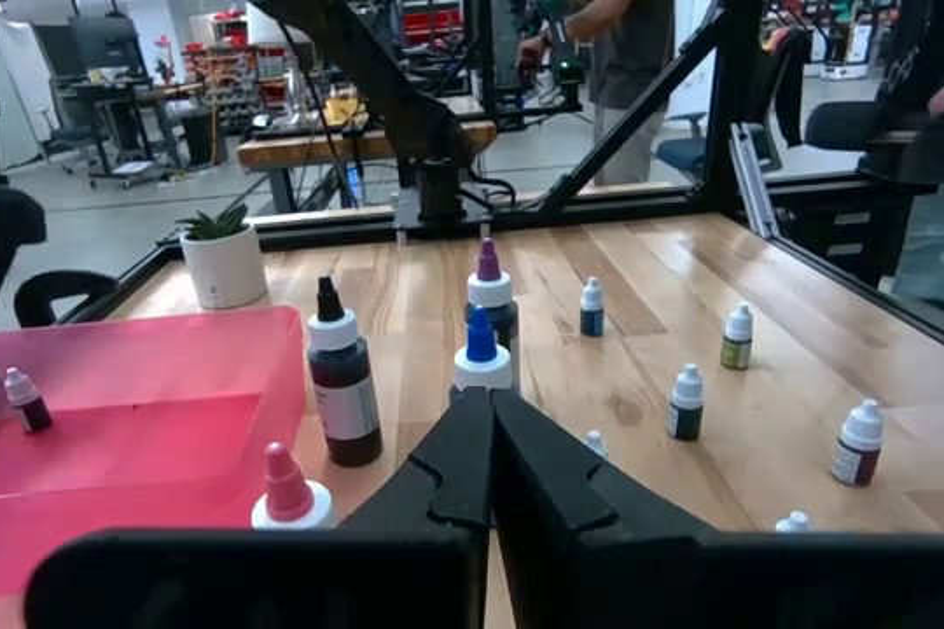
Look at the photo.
The bottle at [338, 355] narrower than 2 cm?
A: Yes
B: No

B

The white cap at [593, 294] is where the small white pot at [224, 261] has to end up. Which way does it move, left or right?
A: left
B: right

B

In the picture, would the white cap at [593, 294] be moved right or left to get to the bottle at [338, 355]?
A: left
B: right

A

Is the bottle at [338, 355] at a smaller or larger distance from the camera than the small white pot at [224, 261]? Pick closer or farther.
A: farther
B: closer

B

